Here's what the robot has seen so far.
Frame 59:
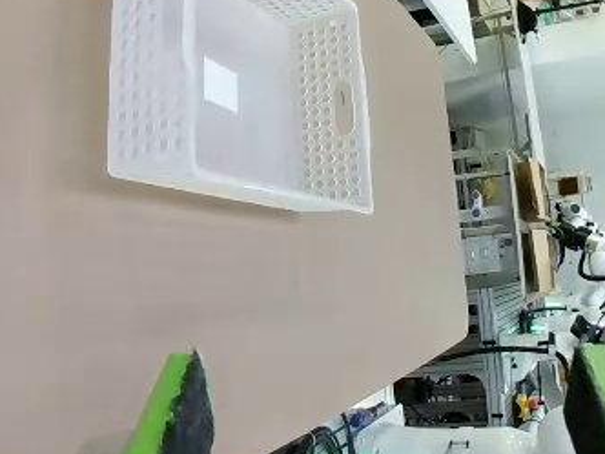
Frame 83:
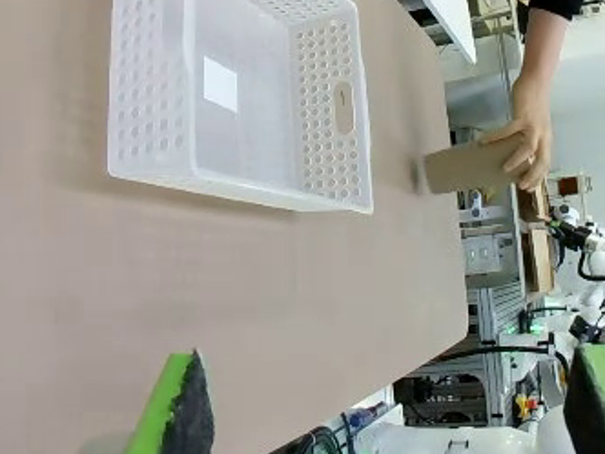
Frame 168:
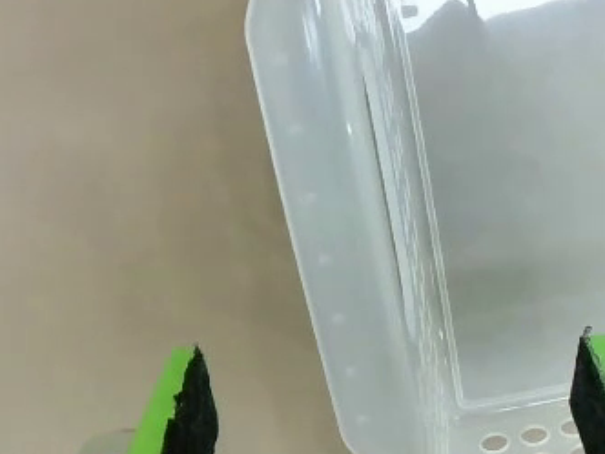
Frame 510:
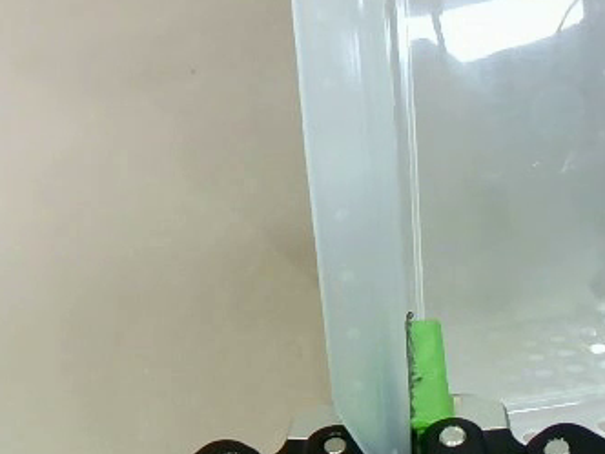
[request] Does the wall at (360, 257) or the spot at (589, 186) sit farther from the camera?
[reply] spot at (589, 186)
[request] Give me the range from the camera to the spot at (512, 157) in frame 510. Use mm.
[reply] 170
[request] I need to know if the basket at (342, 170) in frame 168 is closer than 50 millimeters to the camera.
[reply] No
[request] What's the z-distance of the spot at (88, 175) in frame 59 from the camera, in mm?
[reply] 381
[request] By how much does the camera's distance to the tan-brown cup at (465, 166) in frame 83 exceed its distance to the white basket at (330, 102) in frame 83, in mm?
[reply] 320
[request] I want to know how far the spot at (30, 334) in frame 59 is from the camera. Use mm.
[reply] 328
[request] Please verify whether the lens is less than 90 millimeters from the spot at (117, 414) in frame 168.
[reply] No
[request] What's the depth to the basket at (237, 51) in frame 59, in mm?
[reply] 550
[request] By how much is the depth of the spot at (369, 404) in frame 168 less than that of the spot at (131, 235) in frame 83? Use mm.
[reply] 305
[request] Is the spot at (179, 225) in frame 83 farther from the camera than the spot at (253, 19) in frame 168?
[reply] Yes
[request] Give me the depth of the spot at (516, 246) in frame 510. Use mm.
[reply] 179
